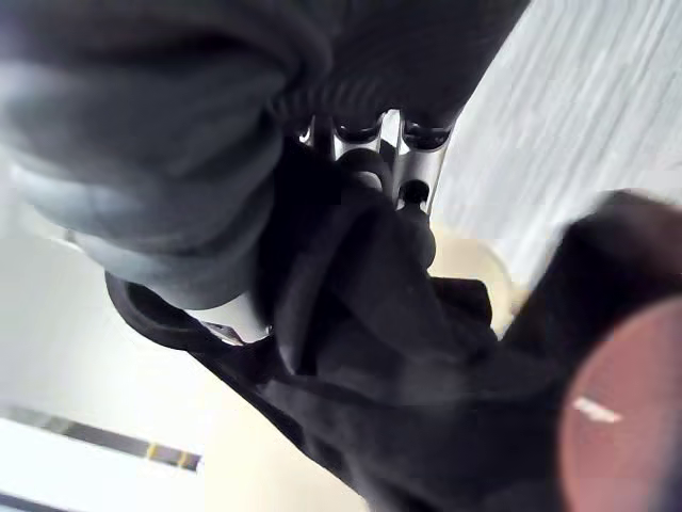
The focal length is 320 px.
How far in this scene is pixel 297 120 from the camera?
57mm

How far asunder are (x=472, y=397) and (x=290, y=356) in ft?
0.211

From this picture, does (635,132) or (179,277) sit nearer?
(179,277)

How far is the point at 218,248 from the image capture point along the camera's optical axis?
0.199 feet

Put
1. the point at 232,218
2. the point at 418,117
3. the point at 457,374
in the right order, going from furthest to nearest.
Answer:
the point at 457,374 > the point at 418,117 > the point at 232,218

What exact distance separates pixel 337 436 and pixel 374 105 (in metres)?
0.081

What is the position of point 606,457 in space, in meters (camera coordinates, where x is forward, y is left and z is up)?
(0.064, -0.056, -0.038)

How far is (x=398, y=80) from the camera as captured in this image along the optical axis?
62 mm

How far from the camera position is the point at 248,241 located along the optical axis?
0.205 feet

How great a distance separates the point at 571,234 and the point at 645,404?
0.039 meters

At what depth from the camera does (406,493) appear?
3.22 inches

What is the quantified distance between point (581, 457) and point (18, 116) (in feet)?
0.340

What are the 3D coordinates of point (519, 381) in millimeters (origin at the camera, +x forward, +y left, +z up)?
(102, -60, -36)

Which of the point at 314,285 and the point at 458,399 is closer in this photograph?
the point at 314,285

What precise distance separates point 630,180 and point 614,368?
1011mm

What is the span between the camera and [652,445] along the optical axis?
0.218 ft

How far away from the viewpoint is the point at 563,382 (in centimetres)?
6.1

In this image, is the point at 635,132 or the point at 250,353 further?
the point at 635,132

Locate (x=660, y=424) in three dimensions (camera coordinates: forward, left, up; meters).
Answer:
(0.067, -0.070, -0.033)

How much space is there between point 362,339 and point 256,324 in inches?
1.21

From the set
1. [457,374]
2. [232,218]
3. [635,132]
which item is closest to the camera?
[232,218]

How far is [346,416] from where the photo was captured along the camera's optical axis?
8.4 centimetres

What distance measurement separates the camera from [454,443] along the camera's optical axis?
87mm
